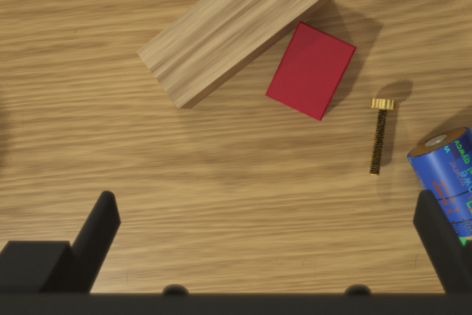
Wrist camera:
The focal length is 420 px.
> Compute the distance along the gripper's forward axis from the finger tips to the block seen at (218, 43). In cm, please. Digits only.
10.9
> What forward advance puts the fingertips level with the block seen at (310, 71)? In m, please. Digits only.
0.107
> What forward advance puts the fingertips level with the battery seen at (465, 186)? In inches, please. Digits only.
2.6
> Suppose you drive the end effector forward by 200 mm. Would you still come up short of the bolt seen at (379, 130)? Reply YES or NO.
NO
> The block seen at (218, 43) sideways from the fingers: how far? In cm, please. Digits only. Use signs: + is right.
-2.3
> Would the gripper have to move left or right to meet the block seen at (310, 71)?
right
